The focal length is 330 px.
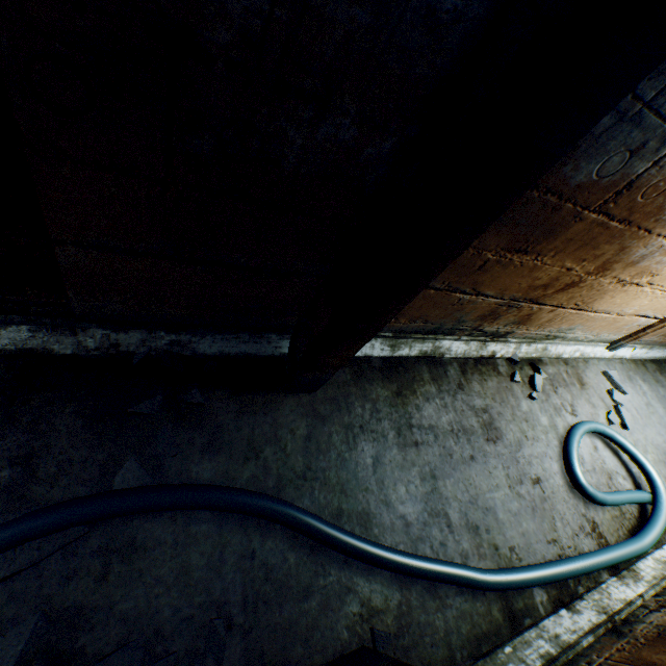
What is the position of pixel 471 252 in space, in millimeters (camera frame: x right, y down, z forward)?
(638, -371, 1530)

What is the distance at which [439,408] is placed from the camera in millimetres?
2195

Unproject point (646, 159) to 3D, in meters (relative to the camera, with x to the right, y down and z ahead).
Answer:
(1.17, -0.65, 1.25)

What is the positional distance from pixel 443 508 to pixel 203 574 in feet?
4.08

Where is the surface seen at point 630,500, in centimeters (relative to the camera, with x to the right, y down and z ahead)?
(216, 121, 242)

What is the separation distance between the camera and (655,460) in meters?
2.99

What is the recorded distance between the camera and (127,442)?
137cm

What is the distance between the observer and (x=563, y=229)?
1.52m

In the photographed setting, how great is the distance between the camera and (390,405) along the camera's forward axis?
204 centimetres

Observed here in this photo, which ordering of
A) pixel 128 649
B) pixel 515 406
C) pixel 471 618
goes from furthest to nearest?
pixel 515 406 → pixel 471 618 → pixel 128 649

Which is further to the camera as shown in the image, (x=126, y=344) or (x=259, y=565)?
(x=126, y=344)

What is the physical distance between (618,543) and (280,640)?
2.21 meters

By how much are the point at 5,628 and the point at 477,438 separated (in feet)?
7.50

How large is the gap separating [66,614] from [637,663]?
2.19 metres

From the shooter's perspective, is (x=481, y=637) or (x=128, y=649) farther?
(x=481, y=637)

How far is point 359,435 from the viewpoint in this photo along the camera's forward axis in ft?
6.04

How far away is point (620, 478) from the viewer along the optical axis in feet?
8.68

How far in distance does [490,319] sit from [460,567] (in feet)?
4.78

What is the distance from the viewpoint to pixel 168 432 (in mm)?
1416

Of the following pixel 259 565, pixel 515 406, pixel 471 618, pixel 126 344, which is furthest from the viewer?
pixel 515 406

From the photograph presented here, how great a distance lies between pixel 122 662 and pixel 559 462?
8.85 feet

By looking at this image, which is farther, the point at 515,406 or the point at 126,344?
the point at 515,406

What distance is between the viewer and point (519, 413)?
8.26 feet
